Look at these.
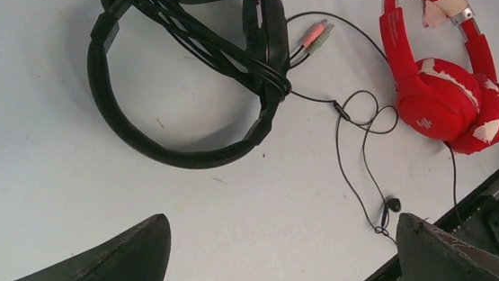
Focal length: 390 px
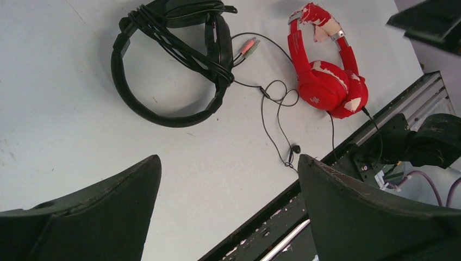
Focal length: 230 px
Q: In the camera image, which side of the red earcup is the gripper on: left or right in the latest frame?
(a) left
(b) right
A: (a)
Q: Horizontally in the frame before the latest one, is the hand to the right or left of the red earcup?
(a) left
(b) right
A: (a)
